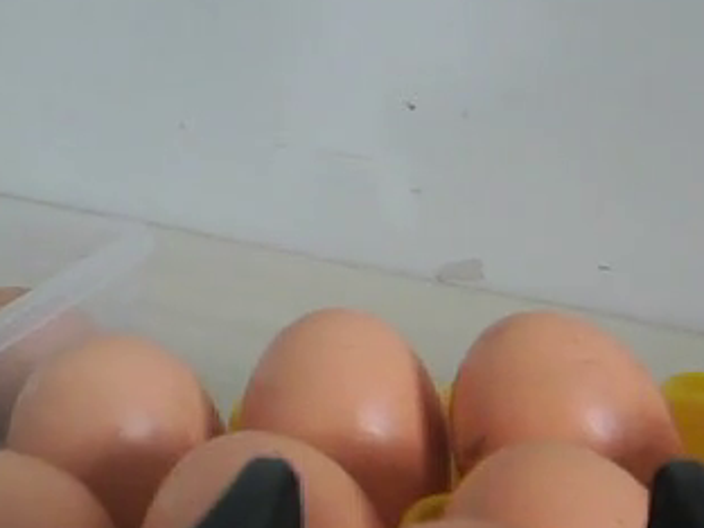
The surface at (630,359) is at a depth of 8.4 inches.
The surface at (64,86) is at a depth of 19.4 inches.
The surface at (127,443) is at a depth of 9.0 inches.
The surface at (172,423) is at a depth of 9.2 inches.
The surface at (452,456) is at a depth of 8.6 inches.
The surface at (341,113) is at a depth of 15.7 inches.
